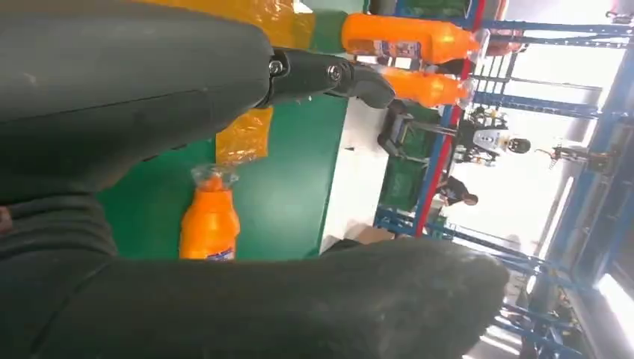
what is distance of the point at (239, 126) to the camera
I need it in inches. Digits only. 19.5
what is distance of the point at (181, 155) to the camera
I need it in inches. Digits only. 16.1
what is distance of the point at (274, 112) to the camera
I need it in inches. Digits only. 22.6
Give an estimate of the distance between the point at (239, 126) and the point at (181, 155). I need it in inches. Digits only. 4.5
